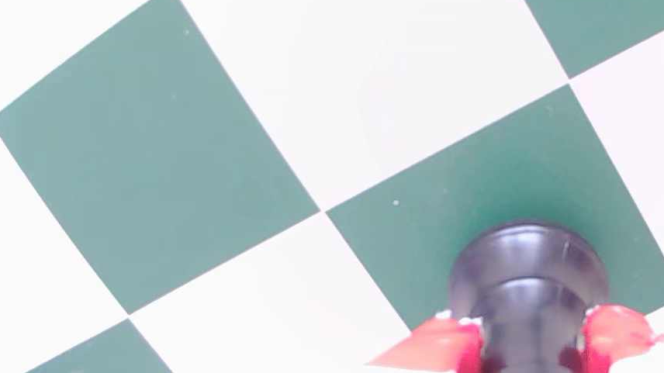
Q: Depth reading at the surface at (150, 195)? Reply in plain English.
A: Estimated at 13.3 cm.
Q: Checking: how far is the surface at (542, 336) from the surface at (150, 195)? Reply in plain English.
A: 5.9 cm or so.
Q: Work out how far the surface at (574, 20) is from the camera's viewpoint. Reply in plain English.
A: Around 11.4 cm.
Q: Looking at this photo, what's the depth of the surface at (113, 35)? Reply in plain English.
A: Maybe 12.3 cm.
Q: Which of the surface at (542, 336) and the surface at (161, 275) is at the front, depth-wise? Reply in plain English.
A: It's the surface at (542, 336).
